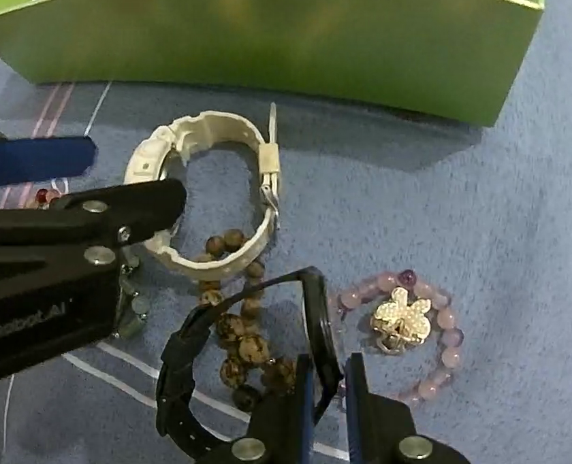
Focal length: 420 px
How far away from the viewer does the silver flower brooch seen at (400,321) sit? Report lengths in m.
Looks like 0.141 metres.

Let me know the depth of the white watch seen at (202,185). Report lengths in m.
I'd say 0.183 metres.

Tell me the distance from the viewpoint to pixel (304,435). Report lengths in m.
Looks like 0.084 metres.

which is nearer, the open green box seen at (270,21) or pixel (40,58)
That's the open green box seen at (270,21).

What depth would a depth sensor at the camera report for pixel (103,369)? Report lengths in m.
The depth is 0.173 metres.

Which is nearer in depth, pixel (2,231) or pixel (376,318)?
The closer one is pixel (2,231).

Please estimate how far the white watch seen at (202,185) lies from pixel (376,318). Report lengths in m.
I get 0.095 metres.

